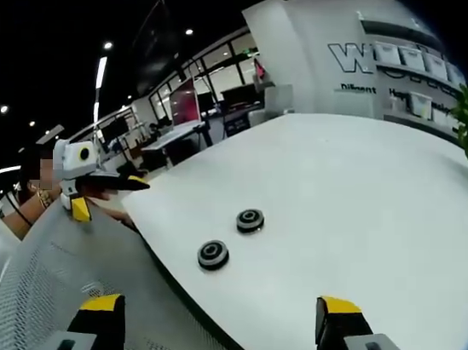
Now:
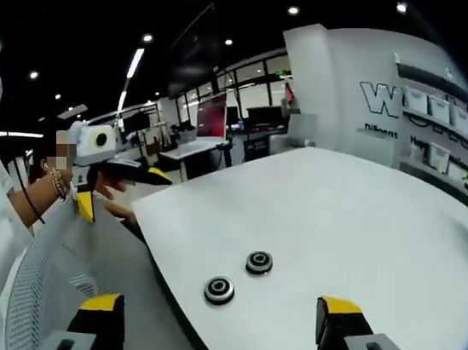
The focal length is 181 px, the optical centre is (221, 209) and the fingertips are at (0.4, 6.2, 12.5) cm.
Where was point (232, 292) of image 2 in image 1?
[226, 254]
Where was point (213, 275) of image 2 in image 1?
[205, 241]
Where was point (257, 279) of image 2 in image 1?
[250, 237]
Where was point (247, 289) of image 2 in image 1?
[240, 249]
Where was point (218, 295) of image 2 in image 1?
[211, 259]
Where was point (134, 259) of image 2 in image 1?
[131, 253]
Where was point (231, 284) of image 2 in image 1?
[223, 245]
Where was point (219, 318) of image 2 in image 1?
[216, 283]
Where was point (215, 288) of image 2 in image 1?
[207, 252]
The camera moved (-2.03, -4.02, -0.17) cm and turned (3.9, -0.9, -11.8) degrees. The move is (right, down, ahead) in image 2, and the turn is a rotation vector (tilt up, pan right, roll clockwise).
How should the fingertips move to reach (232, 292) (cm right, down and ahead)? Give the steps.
Match in image 1: (226, 254)
Lens distortion: too large to triangulate
Depth by eye ≈ 23.3 cm
Right of the camera ≈ 1.6 cm
Down from the camera ≈ 11.6 cm
From the fingertips = (right, down, depth) - fingertips = (1.6, 11.6, 23.3) - (0.4, 6.2, 12.5) = (1.2, 5.4, 10.8) cm
If I closed now, would that point be between the fingertips? no
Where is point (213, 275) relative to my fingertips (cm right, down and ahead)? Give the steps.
Match in image 1: (205, 241)
Lens distortion: too large to triangulate
Depth by eye ≈ 28.3 cm
Right of the camera ≈ -1.2 cm
Down from the camera ≈ 10.8 cm
From the fingertips = (right, down, depth) - fingertips = (-1.2, 10.8, 28.3) - (0.4, 6.2, 12.5) = (-1.6, 4.6, 15.8) cm
If I closed now, would that point be between the fingertips? no
